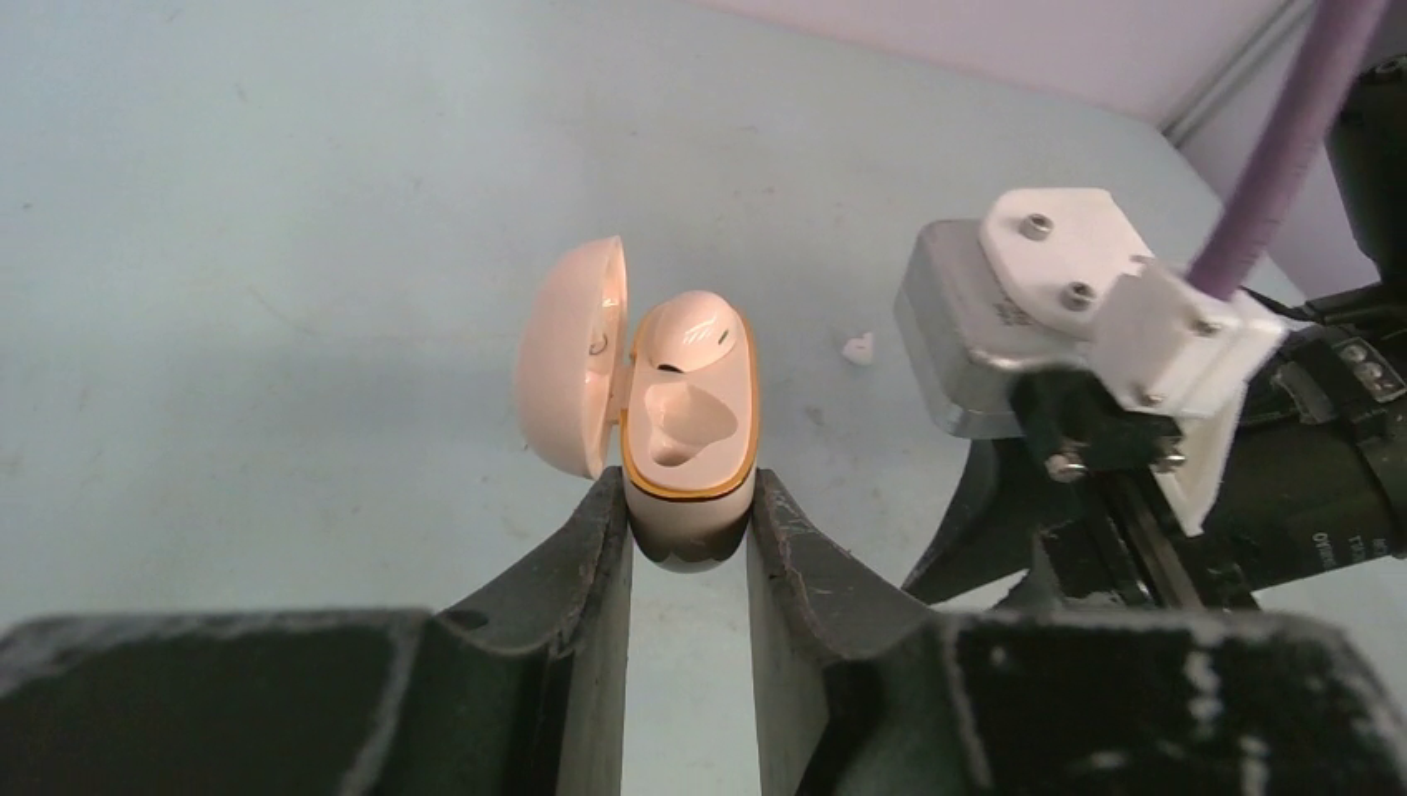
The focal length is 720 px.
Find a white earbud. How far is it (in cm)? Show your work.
Position in the image: (696, 327)
Opposite edges: (645, 354), (733, 310)
Size in pixels = sqrt((733 - 645)^2 + (354 - 310)^2) = 98 px
Physical size: about 1.8 cm
Distance = focal length * physical size / size in pixels = 720 * 1.8 / 98 = 13.2 cm
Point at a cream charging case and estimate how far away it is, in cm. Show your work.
Position in the image: (681, 405)
Opposite edges: (538, 291), (753, 489)
Size in pixels = sqrt((753 - 538)^2 + (489 - 291)^2) = 292 px
Physical size: about 4.7 cm
Distance = focal length * physical size / size in pixels = 720 * 4.7 / 292 = 11.6 cm
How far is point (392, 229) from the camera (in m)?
0.361
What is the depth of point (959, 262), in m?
0.133
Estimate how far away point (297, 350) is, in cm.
30.5
